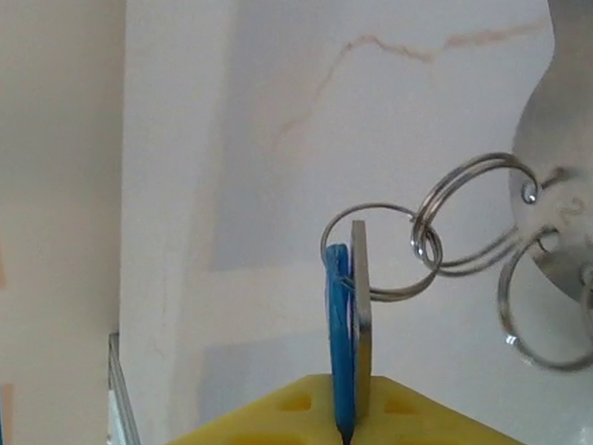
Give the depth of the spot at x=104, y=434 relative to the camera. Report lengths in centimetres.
77.0
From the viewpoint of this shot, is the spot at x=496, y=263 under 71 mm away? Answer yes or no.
No
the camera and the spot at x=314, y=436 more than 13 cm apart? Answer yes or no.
No
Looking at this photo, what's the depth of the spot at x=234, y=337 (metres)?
0.270
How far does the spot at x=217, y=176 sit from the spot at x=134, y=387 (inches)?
14.6
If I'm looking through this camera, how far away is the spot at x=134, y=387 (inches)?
22.6
